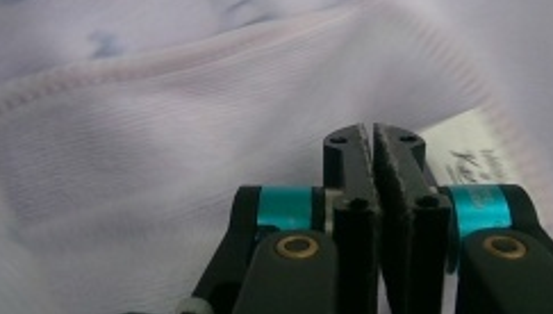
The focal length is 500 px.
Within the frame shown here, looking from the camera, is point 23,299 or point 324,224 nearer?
point 324,224

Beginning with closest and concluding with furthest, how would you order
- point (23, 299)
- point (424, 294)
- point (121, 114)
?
point (424, 294)
point (23, 299)
point (121, 114)

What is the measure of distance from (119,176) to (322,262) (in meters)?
0.087

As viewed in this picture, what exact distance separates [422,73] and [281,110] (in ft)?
0.158

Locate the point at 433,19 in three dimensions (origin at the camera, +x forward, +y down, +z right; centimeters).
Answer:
(16.5, -4.7, 5.4)

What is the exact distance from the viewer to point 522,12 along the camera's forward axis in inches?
6.53

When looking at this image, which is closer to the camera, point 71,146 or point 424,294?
point 424,294

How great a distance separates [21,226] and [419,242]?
0.105m

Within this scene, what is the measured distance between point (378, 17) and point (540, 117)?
63 millimetres

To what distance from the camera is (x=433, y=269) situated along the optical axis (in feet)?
0.261

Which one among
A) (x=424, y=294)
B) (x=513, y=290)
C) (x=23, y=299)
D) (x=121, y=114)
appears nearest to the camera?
(x=513, y=290)

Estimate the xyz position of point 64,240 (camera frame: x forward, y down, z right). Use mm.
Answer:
(133, 22, -54)

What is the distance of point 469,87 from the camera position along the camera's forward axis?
0.157 meters

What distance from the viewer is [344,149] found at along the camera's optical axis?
10.8 cm

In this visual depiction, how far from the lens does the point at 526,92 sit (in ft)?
0.512

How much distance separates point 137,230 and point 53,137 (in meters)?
0.038

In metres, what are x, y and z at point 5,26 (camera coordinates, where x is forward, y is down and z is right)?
(0.165, -0.042, -0.086)

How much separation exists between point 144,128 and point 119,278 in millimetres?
42

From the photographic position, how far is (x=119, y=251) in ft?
0.433

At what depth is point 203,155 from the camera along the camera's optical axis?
145 millimetres

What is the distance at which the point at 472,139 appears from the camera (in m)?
0.148

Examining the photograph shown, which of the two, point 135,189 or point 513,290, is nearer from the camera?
point 513,290

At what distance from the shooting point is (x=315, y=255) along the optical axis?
0.070 m
